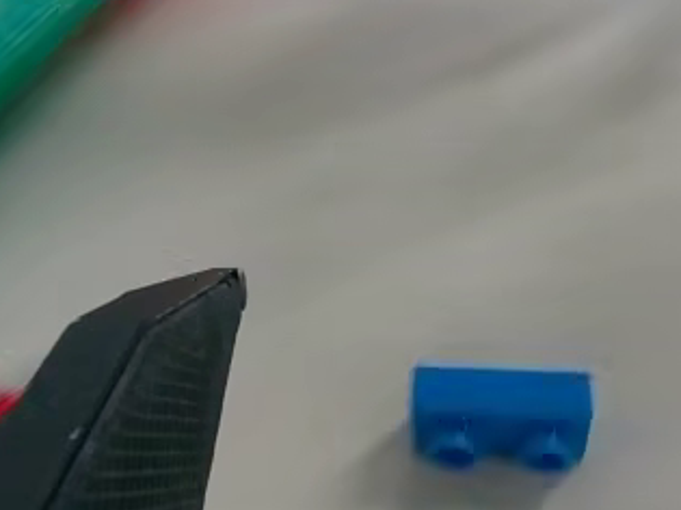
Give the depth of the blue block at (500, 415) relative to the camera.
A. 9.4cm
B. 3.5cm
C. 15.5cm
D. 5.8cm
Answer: C
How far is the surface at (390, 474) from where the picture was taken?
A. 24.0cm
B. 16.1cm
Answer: B
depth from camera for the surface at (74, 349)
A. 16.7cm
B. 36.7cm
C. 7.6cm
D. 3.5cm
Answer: C
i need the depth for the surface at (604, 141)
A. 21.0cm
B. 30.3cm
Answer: A
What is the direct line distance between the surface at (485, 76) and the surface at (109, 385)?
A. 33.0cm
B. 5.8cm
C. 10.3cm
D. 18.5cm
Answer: D
